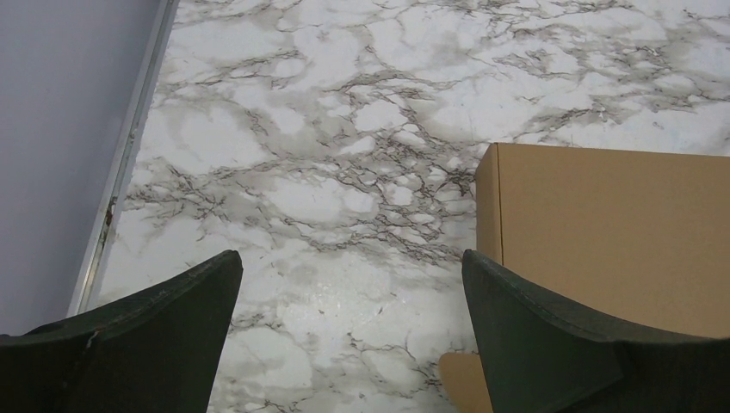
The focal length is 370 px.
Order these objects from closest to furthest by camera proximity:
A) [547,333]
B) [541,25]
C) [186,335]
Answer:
[547,333] → [186,335] → [541,25]

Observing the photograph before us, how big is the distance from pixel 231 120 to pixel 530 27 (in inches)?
14.84

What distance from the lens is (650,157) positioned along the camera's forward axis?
0.325m

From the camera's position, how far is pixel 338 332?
34.4 centimetres

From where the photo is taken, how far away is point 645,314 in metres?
0.284

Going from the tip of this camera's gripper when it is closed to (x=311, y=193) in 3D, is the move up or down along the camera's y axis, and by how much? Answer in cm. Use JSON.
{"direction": "up", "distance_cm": 3.7}

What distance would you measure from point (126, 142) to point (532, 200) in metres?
0.440

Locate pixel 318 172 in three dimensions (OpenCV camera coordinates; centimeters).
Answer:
(-5.3, -4.1, 39.7)

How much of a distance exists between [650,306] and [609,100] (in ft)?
0.815

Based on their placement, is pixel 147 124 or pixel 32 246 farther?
pixel 147 124

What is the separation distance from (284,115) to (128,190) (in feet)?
0.603

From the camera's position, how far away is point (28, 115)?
34.2cm

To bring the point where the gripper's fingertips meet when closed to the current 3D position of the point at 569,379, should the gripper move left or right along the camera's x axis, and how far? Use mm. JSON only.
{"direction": "right", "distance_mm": 46}

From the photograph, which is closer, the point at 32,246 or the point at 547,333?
the point at 547,333

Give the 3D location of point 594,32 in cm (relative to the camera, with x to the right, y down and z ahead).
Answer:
(27.7, -21.9, 45.3)

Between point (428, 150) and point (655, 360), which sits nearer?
point (655, 360)

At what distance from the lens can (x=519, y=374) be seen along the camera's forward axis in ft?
0.311

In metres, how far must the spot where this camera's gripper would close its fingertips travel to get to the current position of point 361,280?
0.216

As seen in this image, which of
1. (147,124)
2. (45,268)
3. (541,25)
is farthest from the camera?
(541,25)

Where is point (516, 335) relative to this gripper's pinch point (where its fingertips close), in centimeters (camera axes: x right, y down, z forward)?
(4.6, 1.4, -5.2)

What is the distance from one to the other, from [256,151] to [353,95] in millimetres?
127

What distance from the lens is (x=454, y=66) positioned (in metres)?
0.439

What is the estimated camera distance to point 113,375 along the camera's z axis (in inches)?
2.90

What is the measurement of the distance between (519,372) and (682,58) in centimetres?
52.8

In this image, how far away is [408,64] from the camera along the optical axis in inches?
17.35

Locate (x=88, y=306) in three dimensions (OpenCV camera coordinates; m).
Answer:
(-0.276, 0.094, 0.363)

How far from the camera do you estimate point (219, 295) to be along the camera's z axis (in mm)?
127
